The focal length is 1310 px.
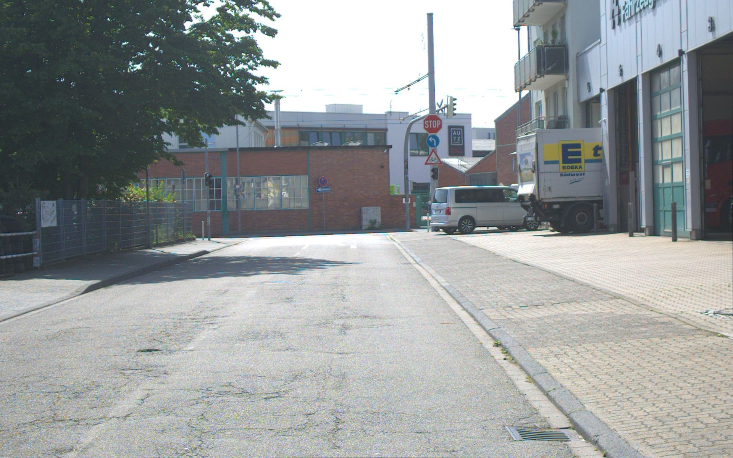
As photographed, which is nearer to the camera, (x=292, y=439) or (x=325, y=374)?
(x=292, y=439)

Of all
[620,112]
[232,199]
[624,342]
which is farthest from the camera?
[232,199]

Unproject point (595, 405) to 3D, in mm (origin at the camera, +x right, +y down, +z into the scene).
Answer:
(1711, 1335, 9677)

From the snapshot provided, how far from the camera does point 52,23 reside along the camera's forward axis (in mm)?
33455

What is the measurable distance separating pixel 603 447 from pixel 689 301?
369 inches

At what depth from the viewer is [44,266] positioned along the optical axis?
1169 inches

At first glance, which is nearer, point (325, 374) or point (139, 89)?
point (325, 374)

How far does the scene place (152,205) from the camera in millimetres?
43843

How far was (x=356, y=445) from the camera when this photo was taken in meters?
8.40

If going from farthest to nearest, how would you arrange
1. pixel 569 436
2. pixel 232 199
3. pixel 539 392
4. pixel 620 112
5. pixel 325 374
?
pixel 232 199 → pixel 620 112 → pixel 325 374 → pixel 539 392 → pixel 569 436

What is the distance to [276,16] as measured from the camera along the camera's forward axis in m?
39.4

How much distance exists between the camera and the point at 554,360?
12501 mm

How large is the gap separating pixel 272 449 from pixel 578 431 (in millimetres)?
2162

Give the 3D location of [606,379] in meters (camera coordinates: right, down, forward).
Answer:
(2.04, 1.30, 11.01)

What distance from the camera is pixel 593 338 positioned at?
539 inches

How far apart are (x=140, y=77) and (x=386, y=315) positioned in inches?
815

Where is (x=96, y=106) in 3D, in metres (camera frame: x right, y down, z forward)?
(-7.36, -3.23, 36.01)

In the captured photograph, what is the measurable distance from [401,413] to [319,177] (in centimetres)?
6910

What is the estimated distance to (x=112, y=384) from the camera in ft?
36.7

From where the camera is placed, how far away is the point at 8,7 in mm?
40336

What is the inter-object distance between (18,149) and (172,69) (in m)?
7.01

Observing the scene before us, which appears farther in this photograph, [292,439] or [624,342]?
[624,342]

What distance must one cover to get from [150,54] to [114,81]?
10.7ft
